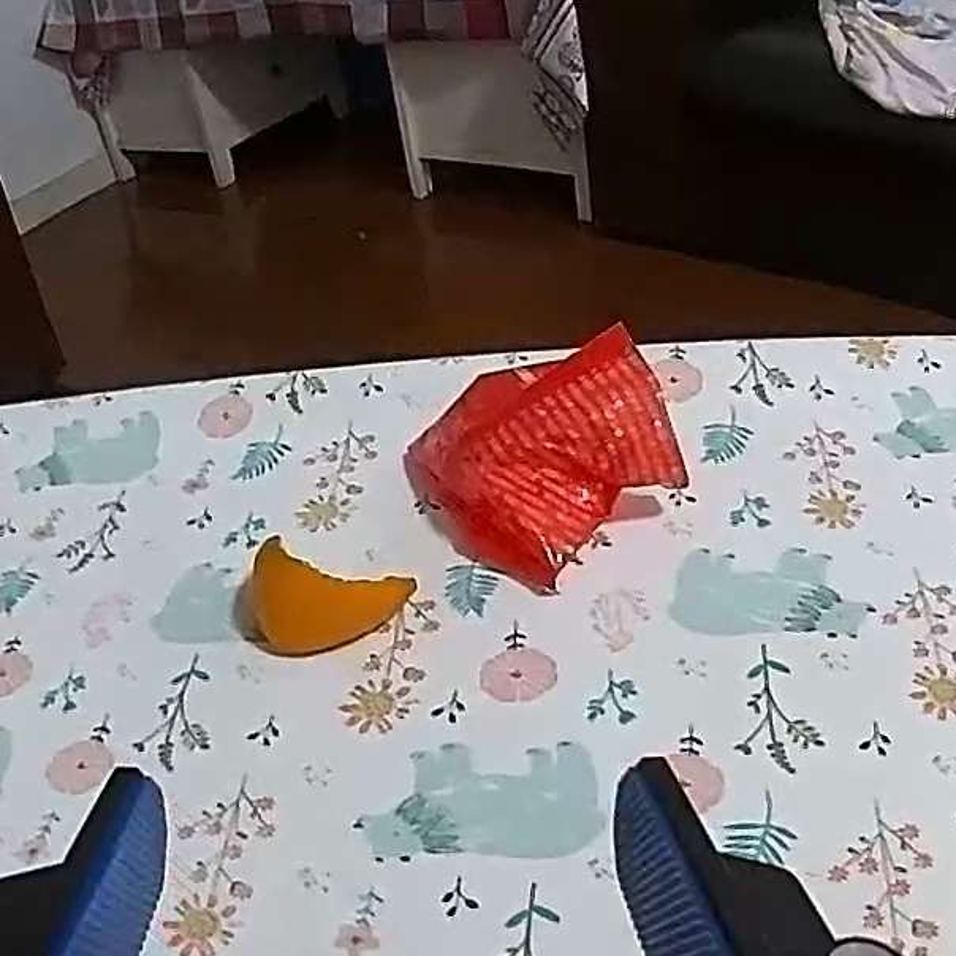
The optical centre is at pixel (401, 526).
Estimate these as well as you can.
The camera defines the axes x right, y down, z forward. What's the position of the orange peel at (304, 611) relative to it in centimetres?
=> (-2.8, 2.2, 29.7)
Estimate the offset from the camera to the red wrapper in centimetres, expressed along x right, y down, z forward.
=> (4.4, -2.7, 31.2)
